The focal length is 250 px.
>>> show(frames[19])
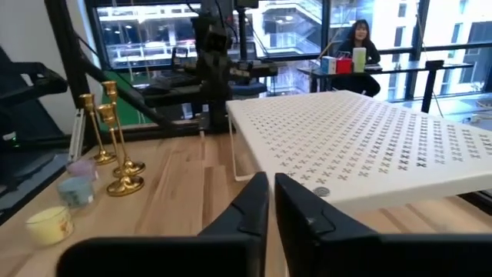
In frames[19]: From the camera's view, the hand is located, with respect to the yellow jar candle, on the right.
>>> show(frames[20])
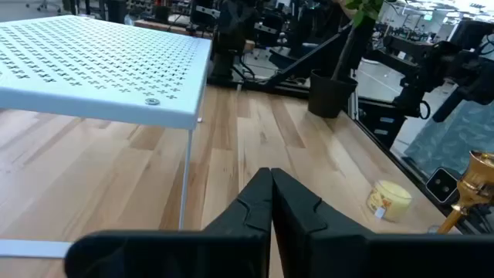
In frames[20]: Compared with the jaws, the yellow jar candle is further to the right in the image.
